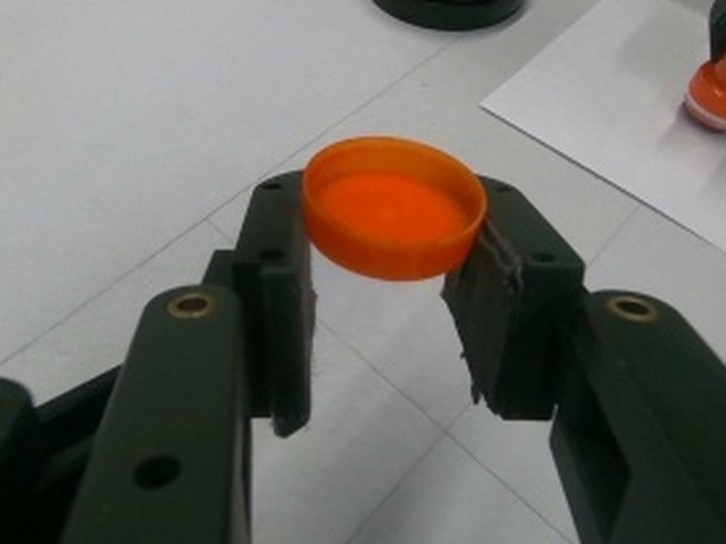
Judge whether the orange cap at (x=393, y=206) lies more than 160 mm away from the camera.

nope

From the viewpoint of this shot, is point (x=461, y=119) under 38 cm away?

yep

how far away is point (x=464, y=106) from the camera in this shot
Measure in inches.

about 8.0 in

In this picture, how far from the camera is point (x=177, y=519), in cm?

about 4.5 cm

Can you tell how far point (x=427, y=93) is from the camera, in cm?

about 20.5 cm

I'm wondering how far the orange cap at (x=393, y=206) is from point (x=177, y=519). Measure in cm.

about 5.7 cm

